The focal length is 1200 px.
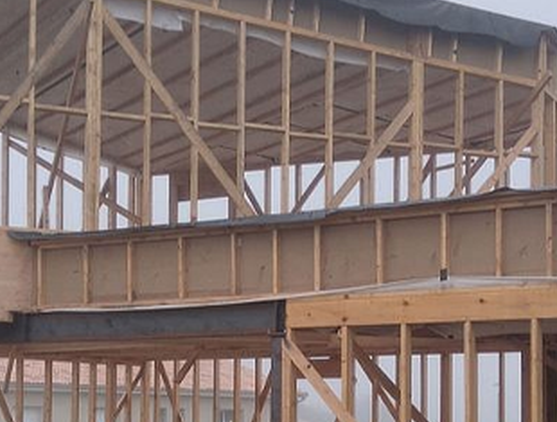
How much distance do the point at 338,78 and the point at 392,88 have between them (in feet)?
3.79

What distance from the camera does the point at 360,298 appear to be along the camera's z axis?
475 inches

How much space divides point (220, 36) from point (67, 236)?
5.43 meters

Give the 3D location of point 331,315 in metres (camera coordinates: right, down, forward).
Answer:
(0.54, 1.07, 12.25)

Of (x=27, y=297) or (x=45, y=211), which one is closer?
(x=27, y=297)

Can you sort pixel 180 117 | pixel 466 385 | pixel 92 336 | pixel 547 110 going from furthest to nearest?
pixel 547 110 > pixel 180 117 > pixel 92 336 > pixel 466 385

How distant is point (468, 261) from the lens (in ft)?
38.5

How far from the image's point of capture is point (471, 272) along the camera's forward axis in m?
11.7

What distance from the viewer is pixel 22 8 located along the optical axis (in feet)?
56.6

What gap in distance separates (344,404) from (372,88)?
28.5 ft

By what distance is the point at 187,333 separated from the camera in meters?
13.6

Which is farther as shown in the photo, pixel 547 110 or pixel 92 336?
pixel 547 110

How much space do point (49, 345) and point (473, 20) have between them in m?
9.06

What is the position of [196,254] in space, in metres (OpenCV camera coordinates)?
(-0.94, 0.50, 13.81)

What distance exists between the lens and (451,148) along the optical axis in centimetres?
2235

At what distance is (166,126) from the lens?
870 inches

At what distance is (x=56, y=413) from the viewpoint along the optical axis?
4405cm

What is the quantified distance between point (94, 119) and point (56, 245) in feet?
7.44

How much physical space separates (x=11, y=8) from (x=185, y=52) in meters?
3.15

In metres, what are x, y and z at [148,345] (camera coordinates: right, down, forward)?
(-1.96, 2.02, 17.89)

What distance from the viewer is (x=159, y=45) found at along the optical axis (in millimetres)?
18930

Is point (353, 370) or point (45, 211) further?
point (45, 211)

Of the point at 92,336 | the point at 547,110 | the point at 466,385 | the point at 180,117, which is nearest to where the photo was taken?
the point at 466,385
